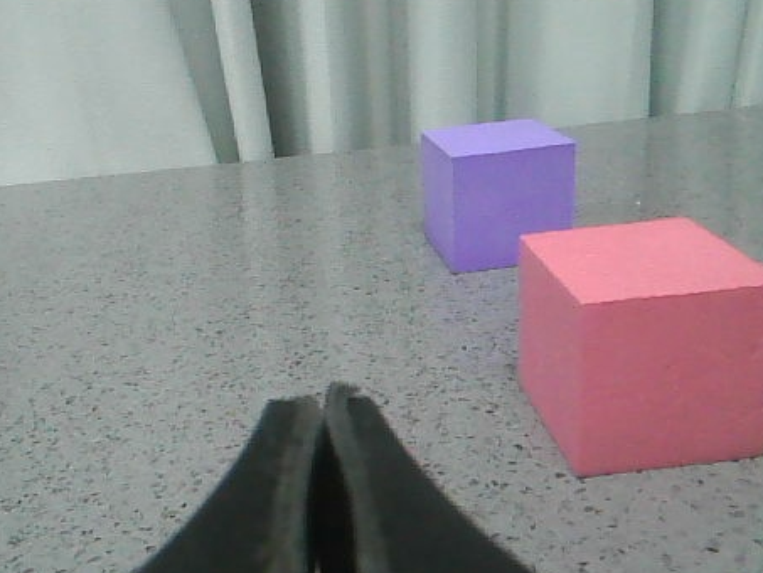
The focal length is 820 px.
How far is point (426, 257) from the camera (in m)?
0.43
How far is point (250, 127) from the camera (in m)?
0.65
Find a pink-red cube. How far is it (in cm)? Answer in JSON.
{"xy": [645, 341], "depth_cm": 23.7}
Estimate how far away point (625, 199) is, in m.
0.49
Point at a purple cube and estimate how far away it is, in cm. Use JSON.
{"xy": [496, 192], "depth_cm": 39.3}
